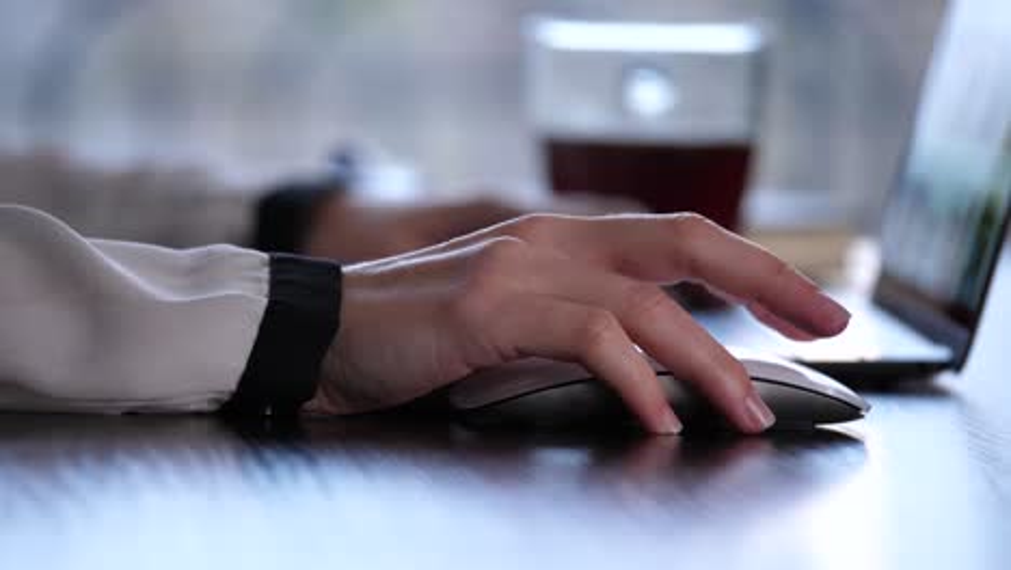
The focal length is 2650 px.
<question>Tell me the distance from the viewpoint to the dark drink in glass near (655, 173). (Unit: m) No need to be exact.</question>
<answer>1.09 meters, roughly.</answer>
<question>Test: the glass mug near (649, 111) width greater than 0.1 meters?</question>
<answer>no</answer>
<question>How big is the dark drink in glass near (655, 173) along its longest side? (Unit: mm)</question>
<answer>close to 83 millimeters</answer>
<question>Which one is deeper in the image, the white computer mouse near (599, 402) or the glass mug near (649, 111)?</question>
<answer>I think the glass mug.</answer>
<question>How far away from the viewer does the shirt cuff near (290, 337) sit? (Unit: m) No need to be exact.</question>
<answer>Somewhere near 0.64 meters.</answer>
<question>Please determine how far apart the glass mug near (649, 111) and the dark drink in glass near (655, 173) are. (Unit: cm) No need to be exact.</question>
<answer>Estimated: 4 centimeters.</answer>
